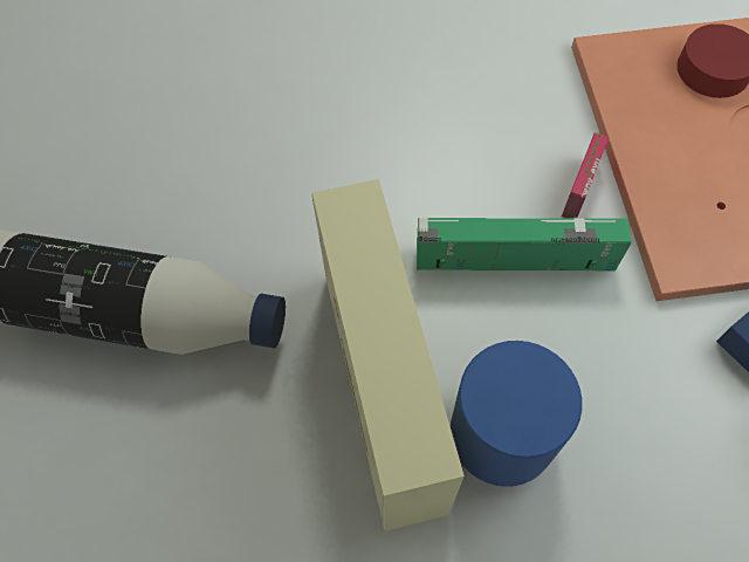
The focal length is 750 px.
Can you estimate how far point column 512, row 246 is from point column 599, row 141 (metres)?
About 0.100 m.
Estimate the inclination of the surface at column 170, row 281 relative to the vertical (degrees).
About 84 deg.
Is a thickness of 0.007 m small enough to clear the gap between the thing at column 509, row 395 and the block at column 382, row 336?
Yes.
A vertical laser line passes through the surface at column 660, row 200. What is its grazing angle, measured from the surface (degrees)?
About 90 deg.
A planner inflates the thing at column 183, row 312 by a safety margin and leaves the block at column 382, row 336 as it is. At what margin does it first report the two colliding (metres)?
About 0.027 m.
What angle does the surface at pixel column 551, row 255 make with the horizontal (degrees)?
About 90 deg.
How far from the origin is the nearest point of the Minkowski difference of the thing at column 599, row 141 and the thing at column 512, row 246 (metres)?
About 0.019 m.
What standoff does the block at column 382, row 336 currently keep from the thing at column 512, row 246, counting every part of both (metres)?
About 0.021 m.
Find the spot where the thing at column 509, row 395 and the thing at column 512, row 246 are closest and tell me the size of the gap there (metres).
About 0.074 m.
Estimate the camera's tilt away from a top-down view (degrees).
About 27 deg.
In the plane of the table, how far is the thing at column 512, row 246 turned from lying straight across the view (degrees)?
About 1 deg.
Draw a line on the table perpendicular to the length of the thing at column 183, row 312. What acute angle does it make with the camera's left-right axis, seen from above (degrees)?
About 77 deg.
